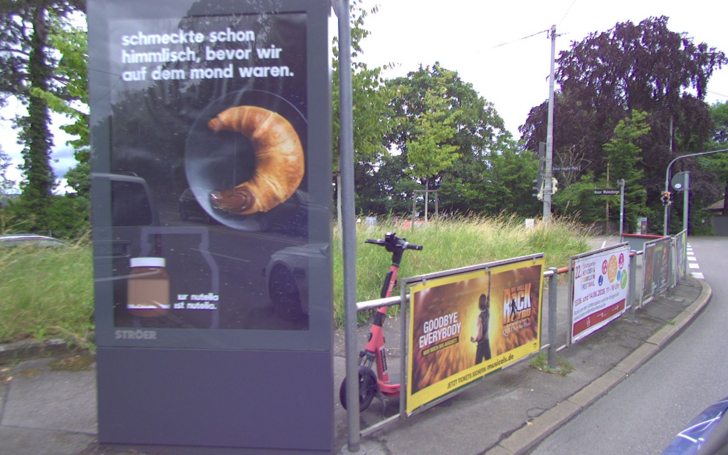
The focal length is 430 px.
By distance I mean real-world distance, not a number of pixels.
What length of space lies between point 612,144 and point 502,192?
11873 millimetres

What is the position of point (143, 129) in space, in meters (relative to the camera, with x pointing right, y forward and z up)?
(-1.27, 2.40, 0.54)

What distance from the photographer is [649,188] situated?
33.2 m

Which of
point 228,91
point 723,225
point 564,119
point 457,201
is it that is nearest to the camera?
point 228,91

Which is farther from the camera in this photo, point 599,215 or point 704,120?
point 704,120

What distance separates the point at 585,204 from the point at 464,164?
9.33 metres

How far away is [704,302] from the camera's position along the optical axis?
7.56 meters

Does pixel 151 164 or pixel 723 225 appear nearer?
pixel 151 164

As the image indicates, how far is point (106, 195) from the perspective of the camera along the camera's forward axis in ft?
7.98

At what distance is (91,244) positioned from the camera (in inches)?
207

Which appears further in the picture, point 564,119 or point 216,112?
point 564,119

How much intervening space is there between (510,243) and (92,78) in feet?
30.2

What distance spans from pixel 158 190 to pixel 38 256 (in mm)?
3749

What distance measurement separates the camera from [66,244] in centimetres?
506

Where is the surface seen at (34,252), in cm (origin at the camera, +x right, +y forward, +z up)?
(-389, 491, -29)

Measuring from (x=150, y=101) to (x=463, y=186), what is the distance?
2941cm

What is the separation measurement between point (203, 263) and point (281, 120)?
2.98 ft

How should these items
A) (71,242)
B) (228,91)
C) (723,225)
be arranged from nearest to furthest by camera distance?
(228,91) < (71,242) < (723,225)

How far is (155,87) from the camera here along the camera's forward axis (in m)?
2.37

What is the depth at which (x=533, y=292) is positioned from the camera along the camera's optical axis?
7465 millimetres

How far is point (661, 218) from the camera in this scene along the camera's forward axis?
113ft

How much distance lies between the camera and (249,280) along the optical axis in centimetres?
485

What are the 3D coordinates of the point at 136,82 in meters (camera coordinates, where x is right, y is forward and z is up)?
(-1.31, 2.39, 0.80)
